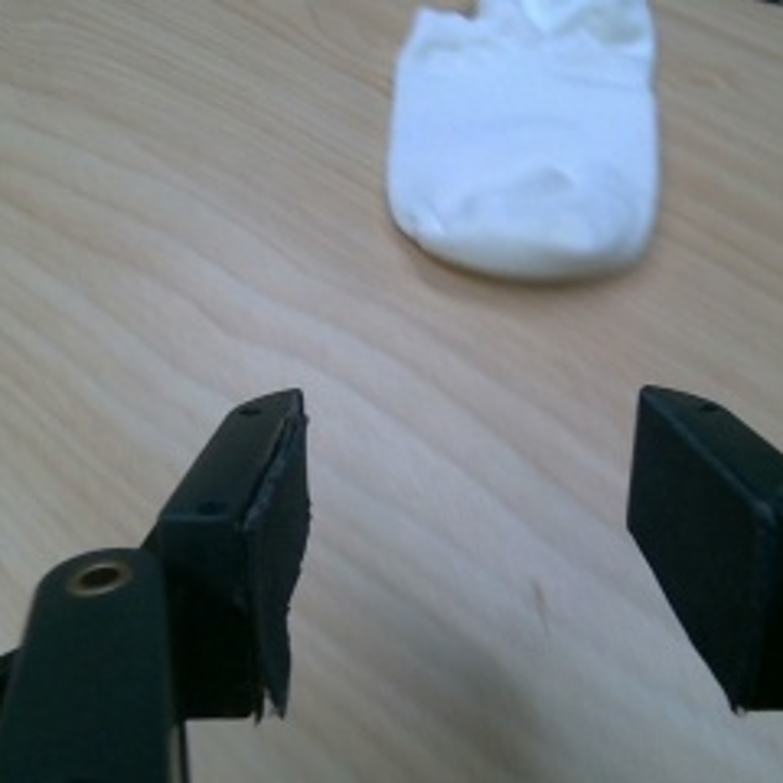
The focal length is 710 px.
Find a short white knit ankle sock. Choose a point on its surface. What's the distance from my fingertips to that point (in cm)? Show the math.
Where the fingertips would meet: at (469, 432), depth ~ 11.2 cm
Short white knit ankle sock: at (523, 174), depth ~ 20.0 cm
Ahead = object depth - fingertip depth = 20.0 - 11.2 = 8.8 cm
Right of the fingertips ~ 2.2 cm
Down from the fingertips ~ -6.8 cm
Straight-line distance = sqrt(ahead**2 + right**2 + down**2) = sqrt(8.8**2 + 2.2**2 + (-6.8)**2) = 11.3 cm
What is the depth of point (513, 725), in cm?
13.0
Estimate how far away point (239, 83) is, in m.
0.233
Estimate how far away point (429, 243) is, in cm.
19.1
